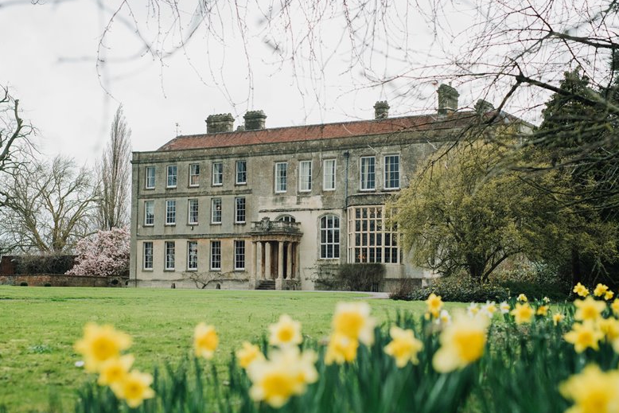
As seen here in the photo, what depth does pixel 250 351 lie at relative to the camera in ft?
8.47

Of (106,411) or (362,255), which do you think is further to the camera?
(362,255)

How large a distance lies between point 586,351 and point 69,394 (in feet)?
9.64

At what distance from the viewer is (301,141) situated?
3865cm

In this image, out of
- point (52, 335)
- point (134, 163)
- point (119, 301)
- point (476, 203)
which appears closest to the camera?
point (52, 335)

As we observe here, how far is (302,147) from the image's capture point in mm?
38714

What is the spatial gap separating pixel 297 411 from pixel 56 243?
163ft

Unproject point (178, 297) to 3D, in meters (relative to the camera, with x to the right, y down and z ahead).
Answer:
(-3.90, 2.70, 21.42)

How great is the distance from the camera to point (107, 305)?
15665 mm

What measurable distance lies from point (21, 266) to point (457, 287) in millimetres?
33066

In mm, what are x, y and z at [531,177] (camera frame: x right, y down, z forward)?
(4992, -664, 16198)

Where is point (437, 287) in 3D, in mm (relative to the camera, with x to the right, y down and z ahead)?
(3785, 2405, 21308)

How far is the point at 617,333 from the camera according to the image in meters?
2.87

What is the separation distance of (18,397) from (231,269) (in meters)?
36.3

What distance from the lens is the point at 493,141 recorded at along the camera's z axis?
210 inches

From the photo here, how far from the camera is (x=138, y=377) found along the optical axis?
7.18ft

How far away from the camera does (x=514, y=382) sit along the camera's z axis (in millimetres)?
2833

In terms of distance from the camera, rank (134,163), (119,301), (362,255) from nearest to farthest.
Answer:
(119,301) → (362,255) → (134,163)

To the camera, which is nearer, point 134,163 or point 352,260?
point 352,260

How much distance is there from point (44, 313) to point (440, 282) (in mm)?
13067

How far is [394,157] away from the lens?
3638cm

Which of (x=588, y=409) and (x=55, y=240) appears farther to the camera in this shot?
(x=55, y=240)

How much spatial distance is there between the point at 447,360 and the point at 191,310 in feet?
39.5
